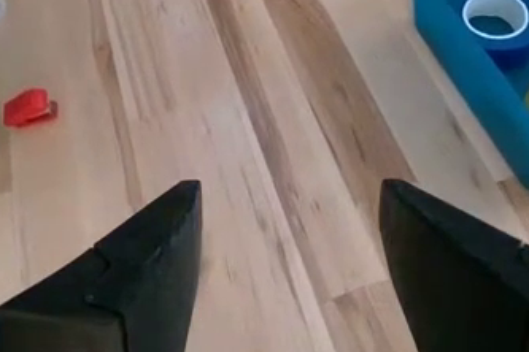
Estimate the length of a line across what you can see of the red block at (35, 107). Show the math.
Physical span ≈ 3.9 cm
Edges: (3, 107), (56, 107)
Apparent span = 56 - 3 = 53 px
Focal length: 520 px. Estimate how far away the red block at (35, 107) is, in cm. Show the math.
Distance from the camera = focal length * physical span / apparent span = 520 * 3.9 / 53 = 38.3 cm
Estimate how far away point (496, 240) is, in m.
0.077
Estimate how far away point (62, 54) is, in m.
0.437
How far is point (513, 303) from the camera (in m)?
0.062
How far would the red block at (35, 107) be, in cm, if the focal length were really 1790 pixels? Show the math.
Distance from the camera = focal length * physical span / apparent span = 1790 * 3.9 / 53 = 131.7 cm
